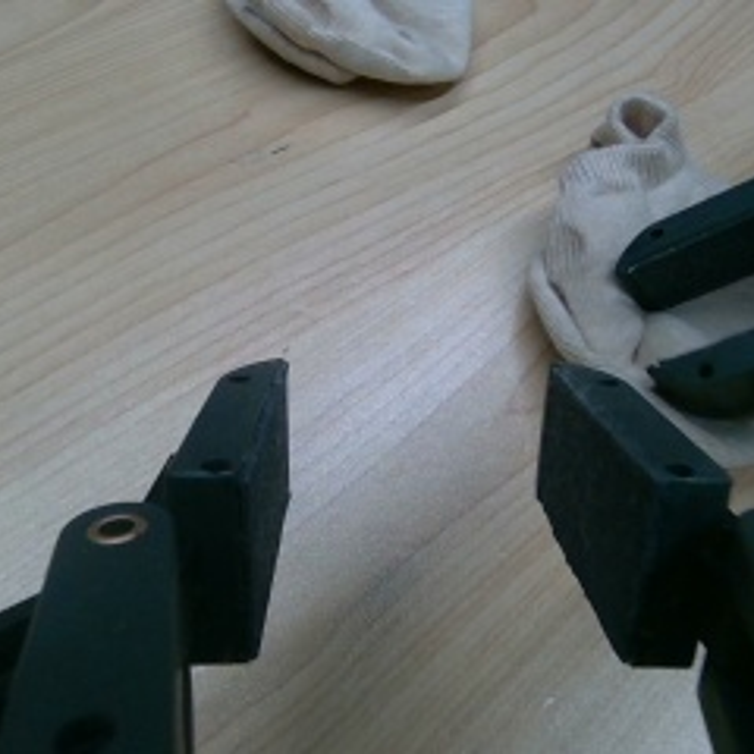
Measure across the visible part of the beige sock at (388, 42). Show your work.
Real span ~ 6.7 cm
Opposite edges: (265, 42), (469, 42)
Span in pixels = 469 - 265 = 204 px
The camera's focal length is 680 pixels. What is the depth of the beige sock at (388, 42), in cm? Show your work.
Distance = focal length * real span / span in pixels = 680 * 6.7 / 204 = 22.3 cm
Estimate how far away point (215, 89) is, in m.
0.224
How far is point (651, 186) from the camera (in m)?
0.176
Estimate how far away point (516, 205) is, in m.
0.197
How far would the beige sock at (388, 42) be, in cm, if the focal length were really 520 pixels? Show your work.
Distance = focal length * real span / span in pixels = 520 * 6.7 / 204 = 17.1 cm
